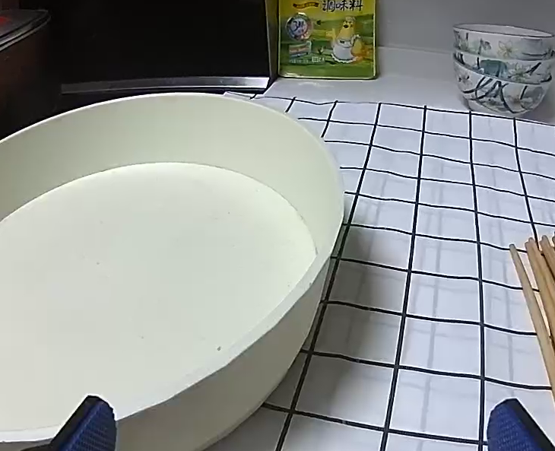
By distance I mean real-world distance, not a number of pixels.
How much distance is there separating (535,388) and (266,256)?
0.559 ft

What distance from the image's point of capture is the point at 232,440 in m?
0.200

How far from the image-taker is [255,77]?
1.886 ft

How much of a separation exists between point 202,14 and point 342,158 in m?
0.292

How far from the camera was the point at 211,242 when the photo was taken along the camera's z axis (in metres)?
0.286

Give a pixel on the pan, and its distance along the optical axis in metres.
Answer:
(74, 187), 0.352 metres

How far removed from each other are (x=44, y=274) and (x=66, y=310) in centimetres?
4.2

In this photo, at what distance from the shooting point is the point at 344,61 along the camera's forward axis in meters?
0.566

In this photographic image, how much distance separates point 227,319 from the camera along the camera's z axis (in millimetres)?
236

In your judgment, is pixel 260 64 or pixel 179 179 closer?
pixel 179 179

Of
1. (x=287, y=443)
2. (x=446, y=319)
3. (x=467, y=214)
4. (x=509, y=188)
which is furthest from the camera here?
(x=509, y=188)

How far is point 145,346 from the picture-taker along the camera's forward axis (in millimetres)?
224

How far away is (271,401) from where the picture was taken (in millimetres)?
219

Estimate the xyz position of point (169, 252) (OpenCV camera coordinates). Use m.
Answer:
(-0.067, 0.016, 0.281)

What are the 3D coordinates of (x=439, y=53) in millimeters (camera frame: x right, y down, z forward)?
(208, -229, 554)

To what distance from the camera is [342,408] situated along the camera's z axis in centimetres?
21.3

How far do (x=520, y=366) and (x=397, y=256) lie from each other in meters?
0.111

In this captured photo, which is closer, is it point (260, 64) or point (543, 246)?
point (543, 246)
